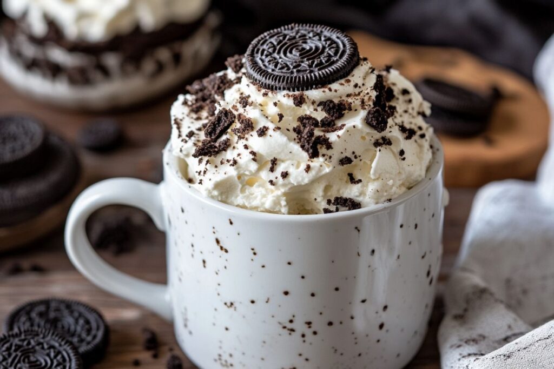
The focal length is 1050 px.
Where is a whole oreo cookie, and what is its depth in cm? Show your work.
Pixel: (300, 56)
Endpoints: (246, 62), (358, 51)
Size in the image = √((358 - 246)² + (62 - 51)²) = 113 px
Actual size ≈ 3.9 cm
Distance from the camera = focal length · actual size / size in the image = 1050 · 3.9 / 113 = 36.2 cm
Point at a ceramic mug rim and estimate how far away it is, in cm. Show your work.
Pixel: (331, 216)
Endpoints: (165, 181), (440, 174)
Size in the image = √((440 - 165)² + (181 - 174)²) = 275 px
Actual size ≈ 9.2 cm
Distance from the camera = focal length · actual size / size in the image = 1050 · 9.2 / 275 = 35.1 cm
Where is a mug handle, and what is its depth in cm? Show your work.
Pixel: (94, 261)
Endpoints: (100, 181), (135, 303)
Size in the image = √((135 - 100)² + (303 - 181)²) = 127 px
Actual size ≈ 4.7 cm
Distance from the camera = focal length · actual size / size in the image = 1050 · 4.7 / 127 = 38.9 cm
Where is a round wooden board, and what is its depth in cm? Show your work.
Pixel: (507, 119)
Endpoints: (353, 31), (537, 165)
Size in the image = √((537 - 353)² + (165 - 31)²) = 228 px
Actual size ≈ 12.5 cm
Distance from the camera = focal length · actual size / size in the image = 1050 · 12.5 / 228 = 57.6 cm
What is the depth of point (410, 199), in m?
0.352
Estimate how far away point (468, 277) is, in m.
0.421
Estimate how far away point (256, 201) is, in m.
0.347
